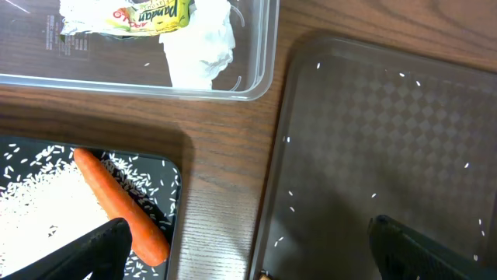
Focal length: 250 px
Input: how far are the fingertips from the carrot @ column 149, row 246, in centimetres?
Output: 19.3 centimetres
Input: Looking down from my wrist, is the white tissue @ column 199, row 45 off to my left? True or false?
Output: true
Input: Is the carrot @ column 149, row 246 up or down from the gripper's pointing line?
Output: down
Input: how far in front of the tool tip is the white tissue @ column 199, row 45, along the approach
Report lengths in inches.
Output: 7.5 inches
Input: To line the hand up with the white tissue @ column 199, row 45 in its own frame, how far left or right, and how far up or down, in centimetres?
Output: left: 5.0 centimetres, up: 4.7 centimetres
